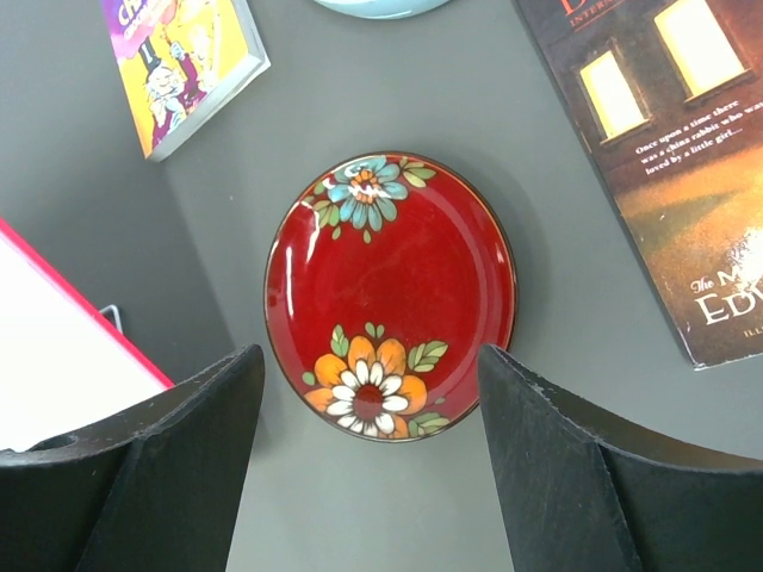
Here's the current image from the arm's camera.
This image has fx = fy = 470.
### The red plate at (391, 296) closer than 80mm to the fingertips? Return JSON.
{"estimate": false}

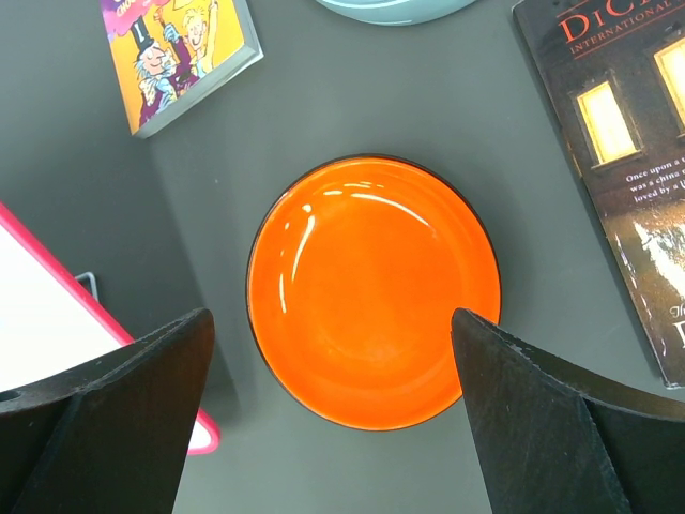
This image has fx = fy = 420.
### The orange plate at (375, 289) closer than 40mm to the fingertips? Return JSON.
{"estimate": false}

